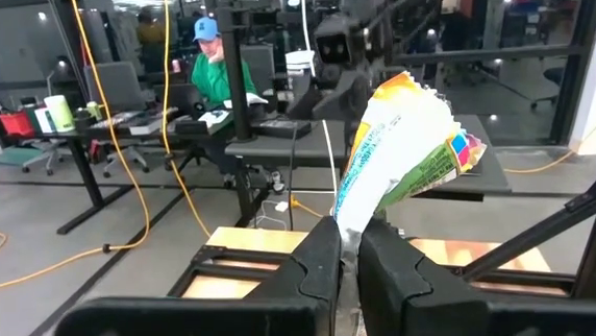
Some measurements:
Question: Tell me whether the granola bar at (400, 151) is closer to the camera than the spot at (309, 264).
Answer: no

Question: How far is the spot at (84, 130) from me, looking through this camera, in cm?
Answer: 209.7 cm

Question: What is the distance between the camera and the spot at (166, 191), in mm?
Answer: 3076 mm

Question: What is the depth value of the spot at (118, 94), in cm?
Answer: 325.4 cm

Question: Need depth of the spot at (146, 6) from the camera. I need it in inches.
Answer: 137.9 in

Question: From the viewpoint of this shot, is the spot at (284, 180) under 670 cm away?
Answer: yes

